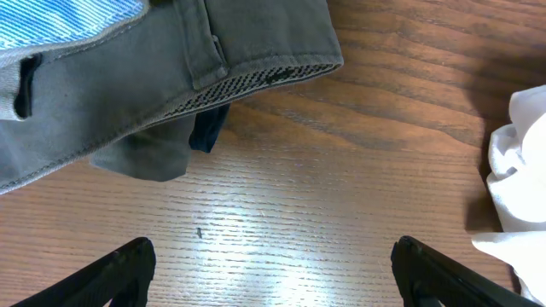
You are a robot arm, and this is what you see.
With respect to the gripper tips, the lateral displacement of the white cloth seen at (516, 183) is 0.15 meters right.
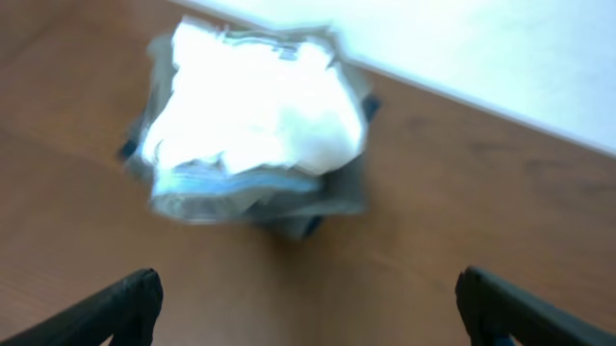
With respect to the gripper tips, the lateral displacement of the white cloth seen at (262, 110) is 0.05 meters left.
